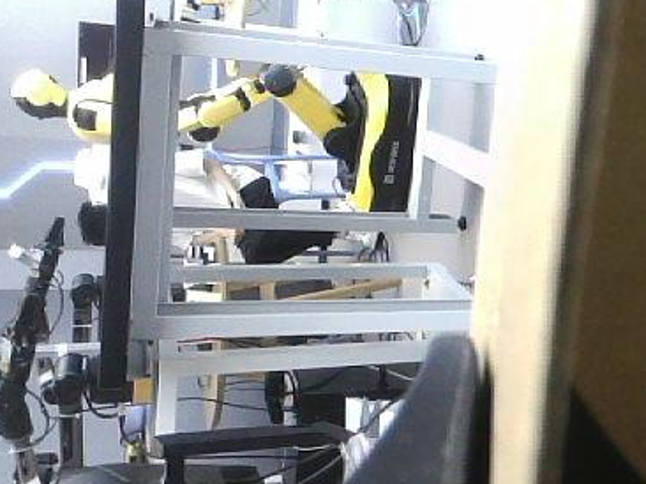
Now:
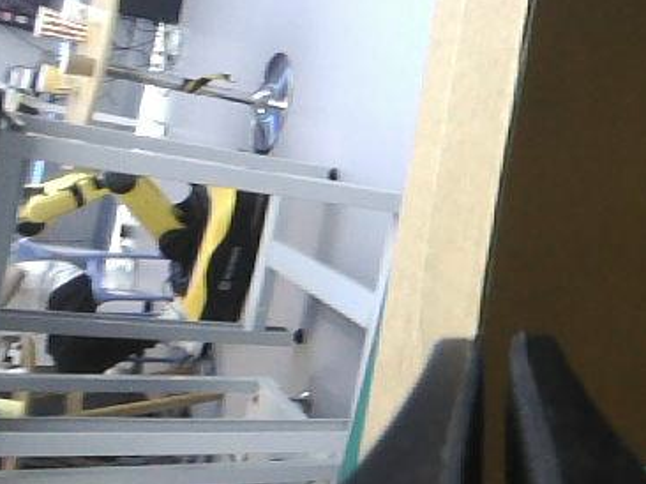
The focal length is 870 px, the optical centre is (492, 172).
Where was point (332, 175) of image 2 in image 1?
[478, 58]
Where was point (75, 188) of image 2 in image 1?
[239, 92]
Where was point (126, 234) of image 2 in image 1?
[298, 139]
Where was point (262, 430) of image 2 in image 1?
[436, 309]
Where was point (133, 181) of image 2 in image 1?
[292, 81]
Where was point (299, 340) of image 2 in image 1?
[462, 226]
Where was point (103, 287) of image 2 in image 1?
[282, 187]
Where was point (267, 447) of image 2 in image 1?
[442, 325]
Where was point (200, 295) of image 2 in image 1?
[367, 188]
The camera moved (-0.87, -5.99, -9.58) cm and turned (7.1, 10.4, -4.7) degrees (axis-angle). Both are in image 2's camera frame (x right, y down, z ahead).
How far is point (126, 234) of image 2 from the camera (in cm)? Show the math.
Same point in image 1: (298, 139)
Lens distortion: small
Corrected for the turn = (298, 139) rotated by (-7.1, -10.4, 4.7) degrees = (122, 225)
Shift in y = 225 - 234 = -9 px, too small to triangulate
Depth by eye ~ 454.7 cm
